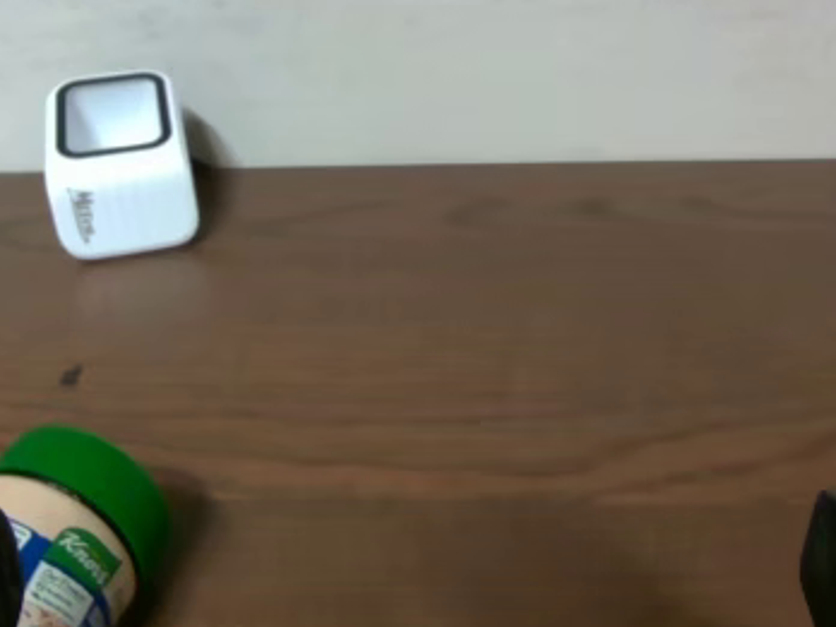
(1) Tell me how far the end effector's fingertips are from the jar at (75, 493).
Solution: 7.3 inches
